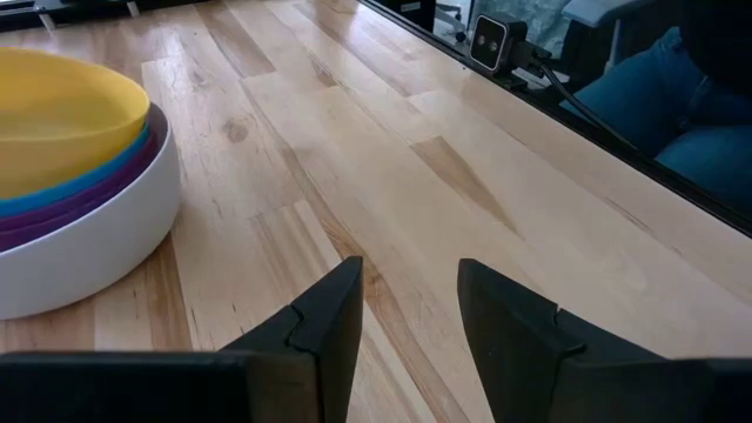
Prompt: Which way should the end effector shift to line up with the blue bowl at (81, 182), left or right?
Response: left

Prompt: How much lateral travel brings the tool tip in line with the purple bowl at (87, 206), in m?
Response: 0.152 metres to the left

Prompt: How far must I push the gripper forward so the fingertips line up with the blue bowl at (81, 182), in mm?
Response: 76 millimetres

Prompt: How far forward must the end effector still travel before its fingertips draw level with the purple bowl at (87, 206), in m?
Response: 0.076 metres

